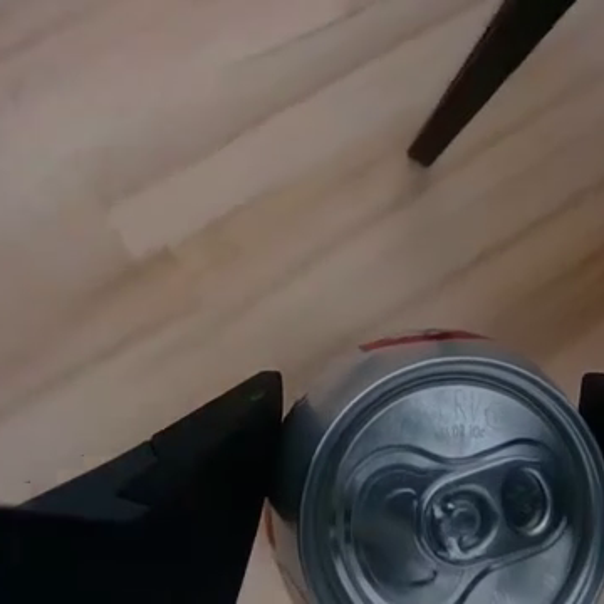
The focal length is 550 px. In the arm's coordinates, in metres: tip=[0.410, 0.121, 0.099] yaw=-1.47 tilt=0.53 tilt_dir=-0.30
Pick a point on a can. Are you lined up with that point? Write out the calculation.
Can: pixel (443, 479)
Where the gripper would land: (433, 401)
Error right in the picture ≈ -0.005 m
Error up in the picture ≈ -0.012 m
Picture right, in the arm's axes = (cos(yaw), sin(yaw)) = (cos(-1.47), sin(-1.47)) = (0.101, -0.995)
Picture up, in the arm's axes = (-sin(yaw), cos(yaw)) = (0.995, 0.101)
Move = error right × picture right + error up × picture up = -0.005 × (0.101, -0.995) + (-0.012) × (0.995, 0.101) = (-0.012, 0.004) m
Target = tip + move = (0.410, 0.121) + (-0.012, 0.004) = (0.398, 0.125) m
Length of the move = √((-0.012)² + 0.004²) = 0.013 m
Lined up (within 0.02 m)? 0.013 < 0.02, so yes
